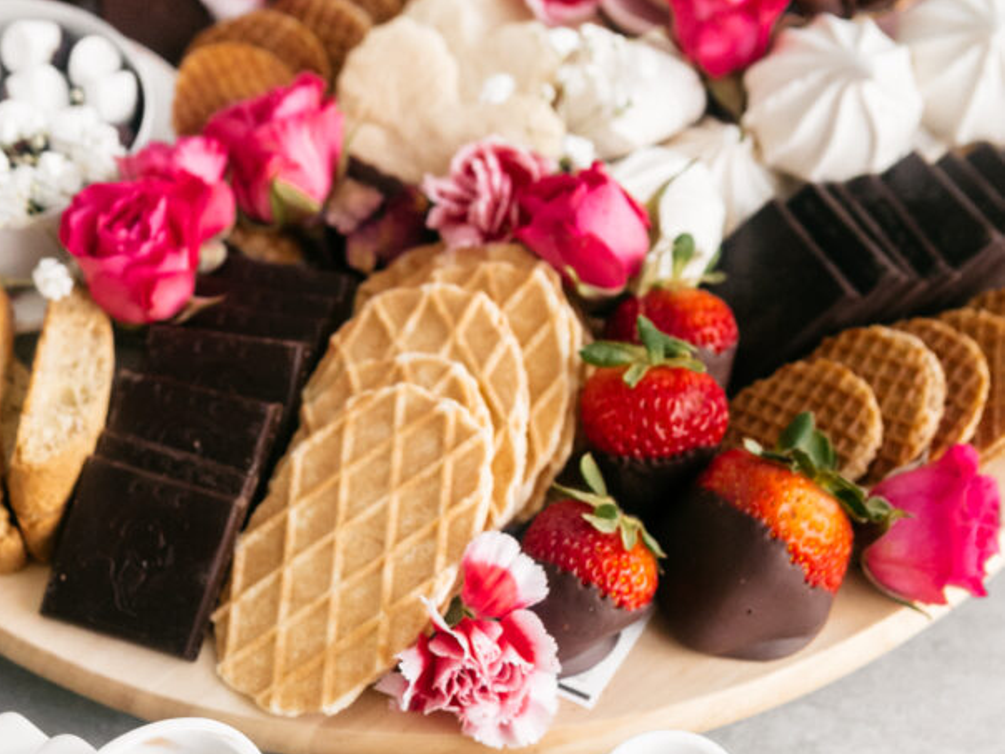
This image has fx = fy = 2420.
breadth of the pizzelle cookie at (351, 548): 4.8 cm
width (the red strawberry at (764, 546)): 4.1 cm
estimated depth of the pizzelle cookie at (351, 548): 57.3 cm
